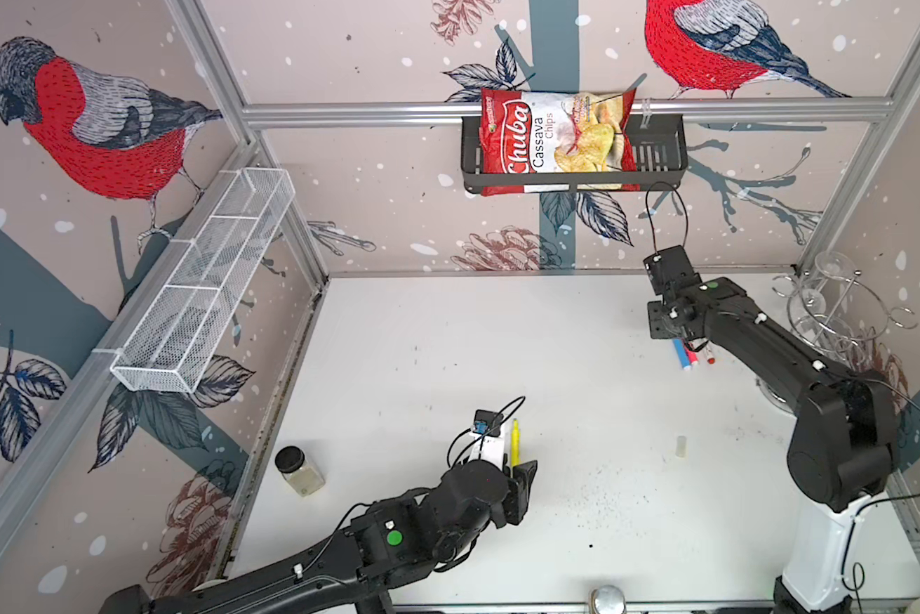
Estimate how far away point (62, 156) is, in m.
0.62
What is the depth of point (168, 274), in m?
0.73
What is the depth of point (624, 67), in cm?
91.6
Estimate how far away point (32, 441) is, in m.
0.56
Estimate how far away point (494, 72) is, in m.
0.93
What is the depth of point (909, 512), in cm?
91.8
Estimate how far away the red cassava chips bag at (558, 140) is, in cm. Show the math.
Edge pixels: (556, 91), (560, 190)
Physical size ≈ 16.5 cm
Size in pixels = sqrt((560 - 556)^2 + (190 - 91)^2) = 99 px
Focal length ≈ 510 px
Depth = focal length * physical size / size in pixels = 510 * 16.5 / 99 = 85.0 cm
